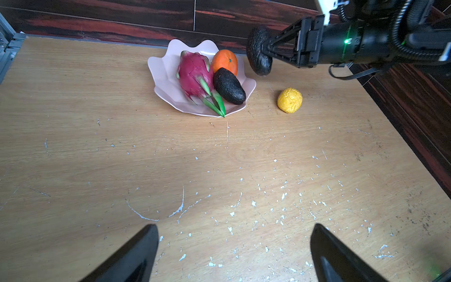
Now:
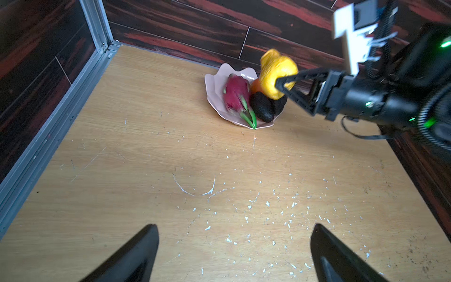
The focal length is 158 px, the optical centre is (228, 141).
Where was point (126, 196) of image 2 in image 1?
[59, 250]
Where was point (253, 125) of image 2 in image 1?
[221, 113]
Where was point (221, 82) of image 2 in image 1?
[173, 65]
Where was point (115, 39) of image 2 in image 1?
[18, 31]
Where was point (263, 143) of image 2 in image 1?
[238, 131]
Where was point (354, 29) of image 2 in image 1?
moved
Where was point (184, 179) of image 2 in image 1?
[143, 202]
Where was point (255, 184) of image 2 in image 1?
[235, 184]
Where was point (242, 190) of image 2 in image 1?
[220, 195]
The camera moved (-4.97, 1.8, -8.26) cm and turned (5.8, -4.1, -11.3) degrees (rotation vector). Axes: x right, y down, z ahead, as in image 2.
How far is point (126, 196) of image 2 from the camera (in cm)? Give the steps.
Match in image 1: (59, 250)
Lens distortion: small, but non-square pixels can throw off triangulation
Depth ≈ 31.3 cm
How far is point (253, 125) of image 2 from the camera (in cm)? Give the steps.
Match in image 1: (221, 113)
Lens distortion: small
With the camera's turn undone = (221, 113) rotated by (-5.8, 4.1, 11.3) degrees = (236, 129)
Parallax in x = 236 − 253 = -17 px
Pixels from centre = 236 − 228 = 8 px
Depth = (focal length × move right − pixels from centre × move ahead) / parallax = (158 × (-4.97) − 8 × (-8.26)) / (-17) = (-785.26 − (-66.08)) / (-17) = -719.18 / (-17) = 42.3 cm
